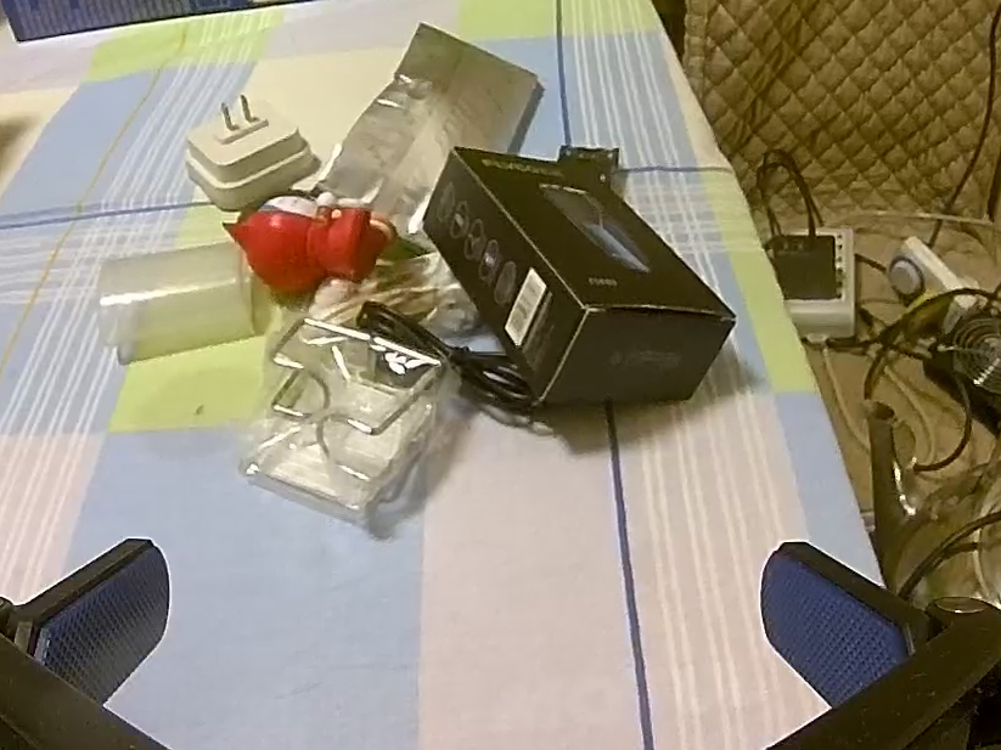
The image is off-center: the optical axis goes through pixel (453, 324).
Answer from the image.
How is the white plug adapter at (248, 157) positioned relative to the camera? Give its x, y, z in centimetres, where the axes are x forward, y left, z up.
=> (48.7, 12.0, 9.7)
